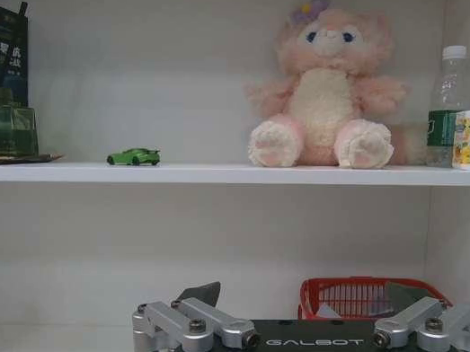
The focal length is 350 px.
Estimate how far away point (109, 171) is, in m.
0.44
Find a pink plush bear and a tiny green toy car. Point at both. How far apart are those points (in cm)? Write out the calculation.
Pink plush bear: at (331, 55), depth: about 53.6 cm
Tiny green toy car: at (137, 155), depth: about 49.6 cm
Gap in the image plane: about 32.1 cm
Depth gap = 53.6 - 49.6 = 4.0 cm
Straight-line distance = sqrt(gap in the image plane^2 + depth gap^2) = sqrt(32.1^2 + 4.0^2) = 32.3 cm
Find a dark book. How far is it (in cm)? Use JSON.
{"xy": [17, 76], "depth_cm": 63.2}
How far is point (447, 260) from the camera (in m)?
0.62
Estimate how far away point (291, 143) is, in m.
0.48
